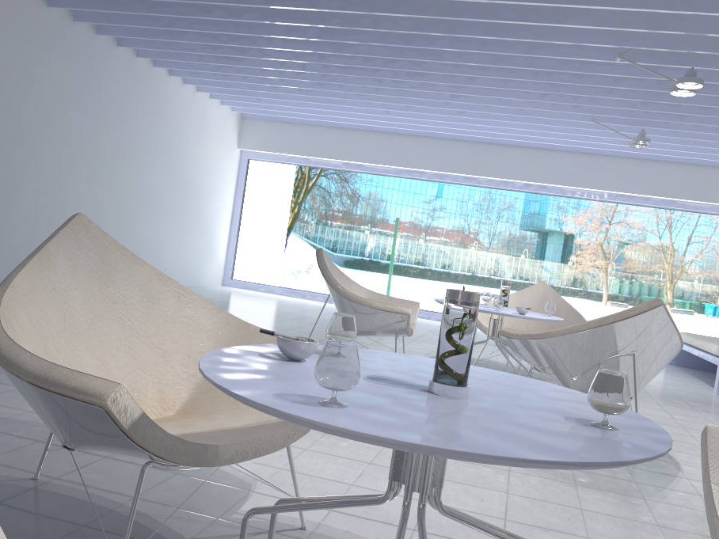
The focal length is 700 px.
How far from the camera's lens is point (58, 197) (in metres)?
6.48

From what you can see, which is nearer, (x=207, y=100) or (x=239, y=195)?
(x=207, y=100)

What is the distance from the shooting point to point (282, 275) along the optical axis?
11811mm

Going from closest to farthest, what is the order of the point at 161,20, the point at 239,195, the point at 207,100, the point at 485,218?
the point at 161,20, the point at 207,100, the point at 239,195, the point at 485,218

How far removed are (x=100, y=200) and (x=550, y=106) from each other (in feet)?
15.2

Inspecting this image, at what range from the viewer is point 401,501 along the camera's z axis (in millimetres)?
2218

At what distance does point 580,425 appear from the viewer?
1136 millimetres

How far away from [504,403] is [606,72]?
16.5 feet

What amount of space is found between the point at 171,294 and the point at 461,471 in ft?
4.28

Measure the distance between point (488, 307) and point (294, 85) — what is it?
4.17 meters

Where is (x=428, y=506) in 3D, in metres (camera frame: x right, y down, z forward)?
(0.22, 0.75, 2.21)

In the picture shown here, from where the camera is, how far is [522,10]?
474 centimetres

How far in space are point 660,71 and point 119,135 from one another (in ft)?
16.9

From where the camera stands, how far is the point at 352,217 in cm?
1155

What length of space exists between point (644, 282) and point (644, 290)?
13cm

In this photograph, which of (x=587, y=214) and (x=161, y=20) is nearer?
(x=161, y=20)

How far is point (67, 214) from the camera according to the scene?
6652 millimetres

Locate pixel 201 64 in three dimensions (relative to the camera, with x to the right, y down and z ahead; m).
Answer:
(-1.70, -2.20, 7.56)

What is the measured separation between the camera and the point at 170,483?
81.8 inches

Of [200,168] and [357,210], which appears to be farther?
[357,210]

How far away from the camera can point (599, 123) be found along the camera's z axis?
7122 mm

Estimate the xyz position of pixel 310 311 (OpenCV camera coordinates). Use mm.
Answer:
(-583, 495, 8262)

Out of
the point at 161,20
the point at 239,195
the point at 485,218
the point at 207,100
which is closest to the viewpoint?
the point at 161,20
